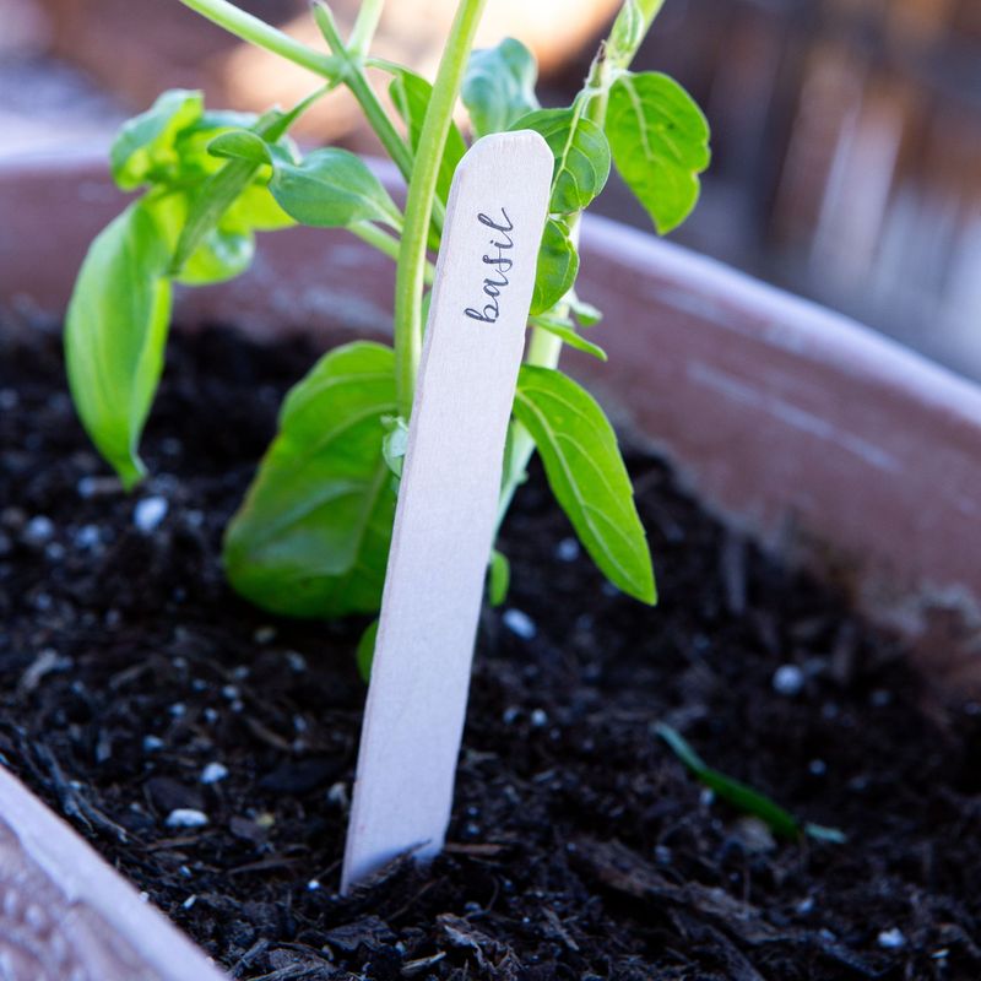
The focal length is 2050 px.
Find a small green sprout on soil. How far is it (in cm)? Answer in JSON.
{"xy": [744, 793], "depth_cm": 40.5}
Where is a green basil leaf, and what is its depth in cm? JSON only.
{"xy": [119, 335], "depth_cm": 38.6}
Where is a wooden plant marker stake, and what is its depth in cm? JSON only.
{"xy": [445, 504], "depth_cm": 32.4}
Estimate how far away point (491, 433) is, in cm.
32.3
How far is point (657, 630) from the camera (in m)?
0.454
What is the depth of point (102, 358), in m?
0.388
